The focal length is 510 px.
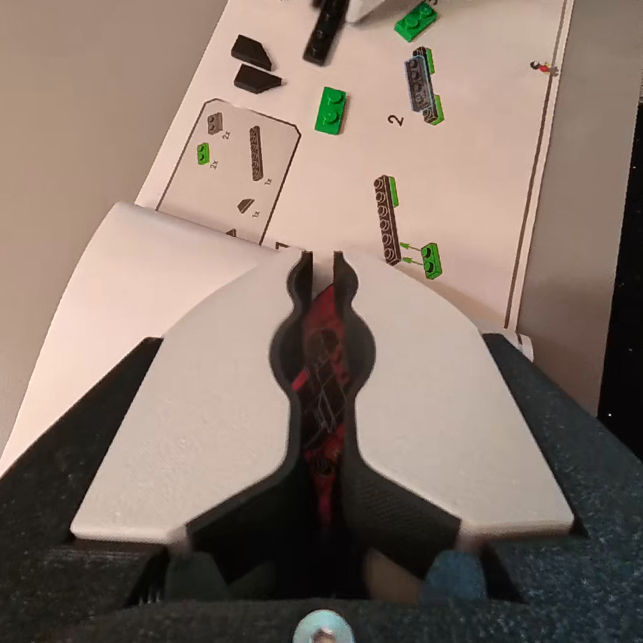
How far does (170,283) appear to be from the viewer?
13.7 cm

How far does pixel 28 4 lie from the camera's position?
0.553 ft

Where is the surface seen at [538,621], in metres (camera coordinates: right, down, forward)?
(0.022, 0.030, 0.053)

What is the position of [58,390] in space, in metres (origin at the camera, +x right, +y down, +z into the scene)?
(-0.068, 0.017, 0.135)

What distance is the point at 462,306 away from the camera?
165 mm

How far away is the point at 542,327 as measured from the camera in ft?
0.550

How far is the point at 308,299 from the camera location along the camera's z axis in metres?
0.126

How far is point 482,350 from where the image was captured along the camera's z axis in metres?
0.092

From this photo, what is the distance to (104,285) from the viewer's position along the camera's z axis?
135 millimetres

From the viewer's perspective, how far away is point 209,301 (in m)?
0.106

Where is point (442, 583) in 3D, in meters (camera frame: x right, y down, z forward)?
(0.014, 0.029, 0.060)

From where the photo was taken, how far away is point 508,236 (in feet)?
0.566
